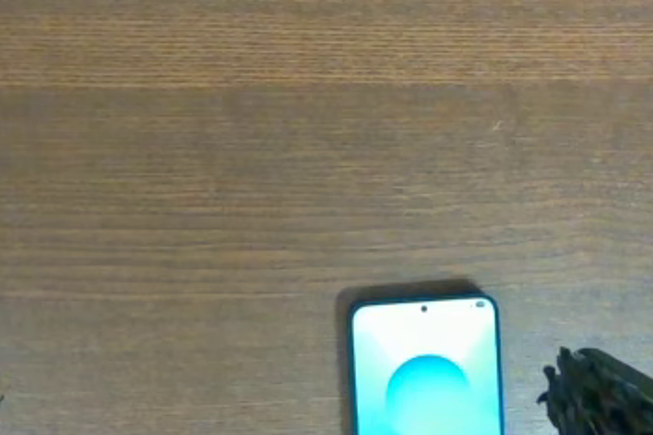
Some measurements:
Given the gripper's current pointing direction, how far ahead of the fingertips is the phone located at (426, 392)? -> About 148mm
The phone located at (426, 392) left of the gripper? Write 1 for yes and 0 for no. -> 0
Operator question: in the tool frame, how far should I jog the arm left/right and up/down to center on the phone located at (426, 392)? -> 71mm right, 162mm down
